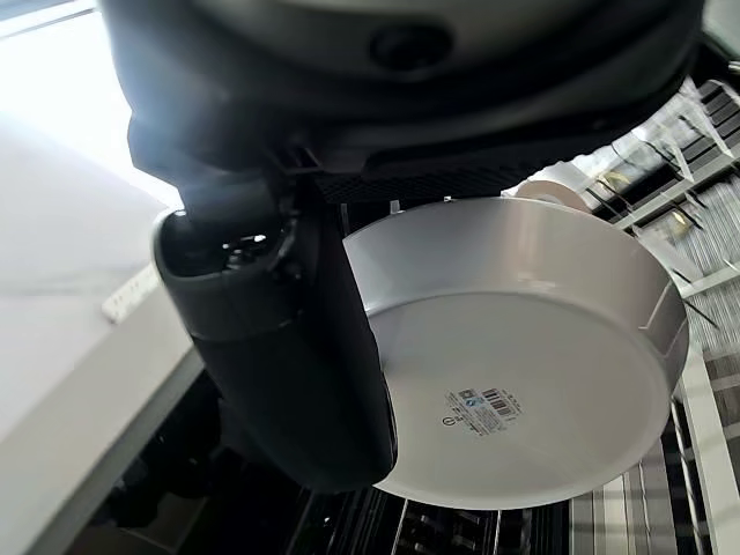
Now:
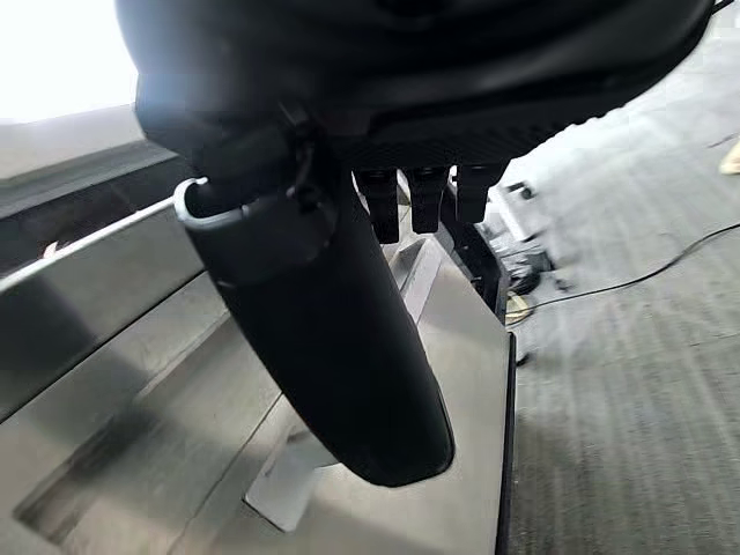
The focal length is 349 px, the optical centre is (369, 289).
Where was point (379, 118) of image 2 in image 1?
on the gripper
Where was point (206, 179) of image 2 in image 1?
on the gripper
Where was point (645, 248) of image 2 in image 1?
out of view
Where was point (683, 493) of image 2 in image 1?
out of view
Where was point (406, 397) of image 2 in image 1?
on the gripper
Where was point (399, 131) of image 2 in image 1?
on the gripper
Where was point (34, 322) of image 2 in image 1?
on the gripper
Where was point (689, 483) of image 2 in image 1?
out of view
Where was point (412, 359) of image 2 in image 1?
on the gripper
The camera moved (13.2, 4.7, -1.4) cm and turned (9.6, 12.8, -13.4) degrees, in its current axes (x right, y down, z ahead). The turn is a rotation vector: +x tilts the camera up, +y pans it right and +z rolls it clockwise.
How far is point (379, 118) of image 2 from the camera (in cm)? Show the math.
Same point in image 1: it moves with the camera, so can't triangulate
Depth ~ 5.0 cm
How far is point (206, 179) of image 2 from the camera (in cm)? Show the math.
Same point in image 1: it moves with the camera, so can't triangulate
Depth ~ 5.8 cm
